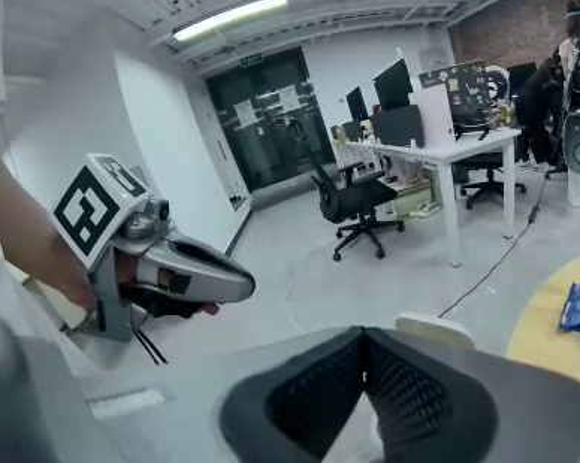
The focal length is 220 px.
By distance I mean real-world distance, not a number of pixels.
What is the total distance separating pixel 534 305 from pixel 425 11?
495.7 centimetres

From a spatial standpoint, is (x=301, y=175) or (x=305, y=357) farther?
(x=301, y=175)

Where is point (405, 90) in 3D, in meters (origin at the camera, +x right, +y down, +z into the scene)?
(0.645, -0.861, 1.075)

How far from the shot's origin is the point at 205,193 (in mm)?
2881

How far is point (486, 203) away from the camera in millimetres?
1518

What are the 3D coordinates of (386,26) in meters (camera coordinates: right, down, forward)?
(1.515, -3.904, 3.013)

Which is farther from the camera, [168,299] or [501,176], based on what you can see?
[501,176]

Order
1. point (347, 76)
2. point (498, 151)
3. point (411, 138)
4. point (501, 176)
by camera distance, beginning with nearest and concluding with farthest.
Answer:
point (411, 138)
point (498, 151)
point (501, 176)
point (347, 76)

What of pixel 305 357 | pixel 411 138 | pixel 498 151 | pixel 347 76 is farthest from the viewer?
pixel 347 76

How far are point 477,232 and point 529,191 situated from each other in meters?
0.91

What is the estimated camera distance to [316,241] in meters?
2.30

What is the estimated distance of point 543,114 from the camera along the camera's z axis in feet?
3.88

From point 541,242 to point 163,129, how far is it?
3516mm

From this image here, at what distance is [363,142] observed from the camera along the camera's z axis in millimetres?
2097

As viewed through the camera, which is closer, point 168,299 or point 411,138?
point 168,299

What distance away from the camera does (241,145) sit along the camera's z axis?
4.40 meters

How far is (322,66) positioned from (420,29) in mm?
2183

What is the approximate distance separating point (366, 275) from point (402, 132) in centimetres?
100.0

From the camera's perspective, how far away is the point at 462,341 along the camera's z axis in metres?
0.32

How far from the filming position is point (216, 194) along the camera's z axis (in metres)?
3.17

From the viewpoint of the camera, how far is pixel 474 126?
86.4cm

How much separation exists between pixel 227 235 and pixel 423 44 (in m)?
4.98

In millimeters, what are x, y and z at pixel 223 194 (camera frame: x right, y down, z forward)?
(-983, -522, 3389)
